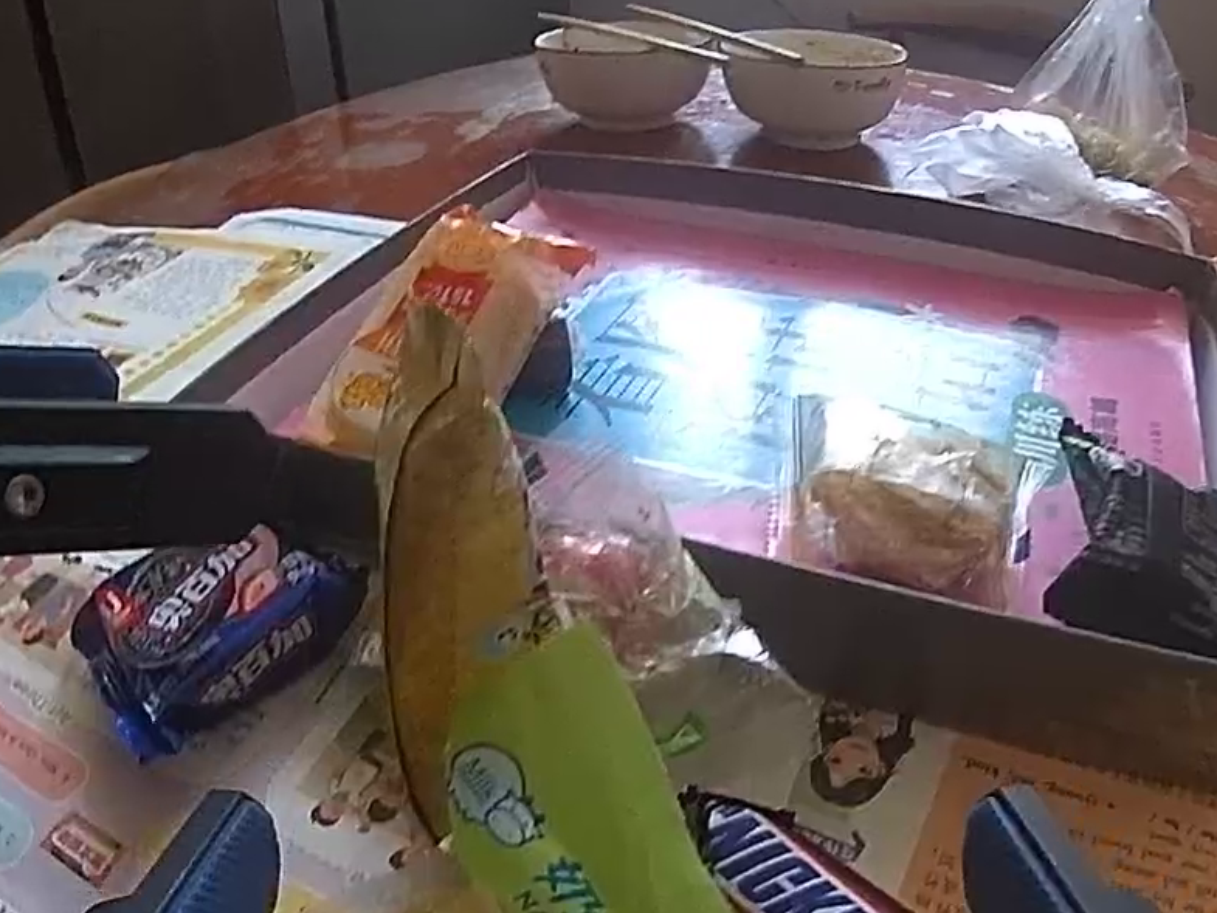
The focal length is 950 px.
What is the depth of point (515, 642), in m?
0.16
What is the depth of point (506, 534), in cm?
15.0
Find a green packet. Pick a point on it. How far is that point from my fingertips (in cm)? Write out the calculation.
Where the fingertips would meet: at (635, 799), depth: about 12.9 cm
Green packet: at (572, 834), depth: about 14.8 cm
Forward = object depth - fingertip depth = 14.8 - 12.9 = 1.9 cm
Right of the fingertips: about -1.0 cm
Down from the fingertips: about 1.1 cm
Total distance = sqrt(forward^2 + right^2 + down^2) = sqrt(1.9^2 + (-1.0)^2 + 1.1^2) = 2.4 cm
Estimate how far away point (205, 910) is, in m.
0.09
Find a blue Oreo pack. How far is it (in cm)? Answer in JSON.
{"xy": [185, 639], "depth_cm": 20.6}
